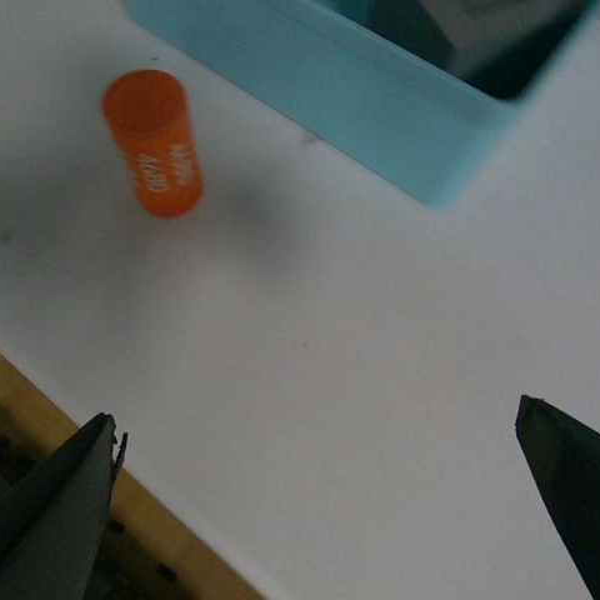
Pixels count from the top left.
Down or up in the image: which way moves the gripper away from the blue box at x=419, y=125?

Down

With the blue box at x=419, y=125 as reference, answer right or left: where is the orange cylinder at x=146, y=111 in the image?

Left

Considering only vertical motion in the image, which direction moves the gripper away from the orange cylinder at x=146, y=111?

Down

